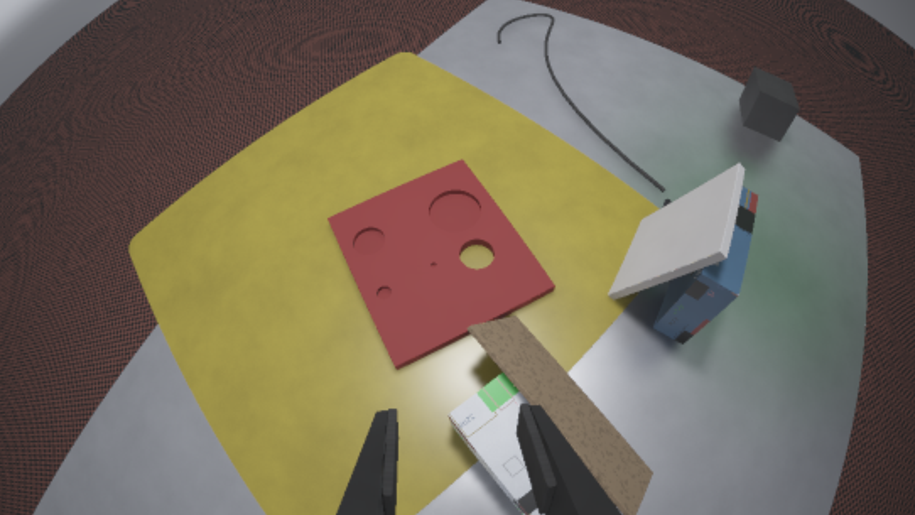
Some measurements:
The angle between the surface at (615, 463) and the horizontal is 48 deg.
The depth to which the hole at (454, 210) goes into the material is 6 mm.
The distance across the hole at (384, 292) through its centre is 13 mm.
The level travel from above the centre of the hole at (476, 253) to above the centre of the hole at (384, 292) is 86 mm.
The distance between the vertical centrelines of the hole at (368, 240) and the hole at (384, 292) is 55 mm.
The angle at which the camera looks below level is 59 deg.
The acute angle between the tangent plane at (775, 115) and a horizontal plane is 90 deg.
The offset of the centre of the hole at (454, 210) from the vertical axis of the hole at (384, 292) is 102 mm.
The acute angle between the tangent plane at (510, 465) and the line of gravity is 90 deg.
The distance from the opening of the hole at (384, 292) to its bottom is 5 mm.
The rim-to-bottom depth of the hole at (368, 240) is 5 mm.
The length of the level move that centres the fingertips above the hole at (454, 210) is 223 mm.
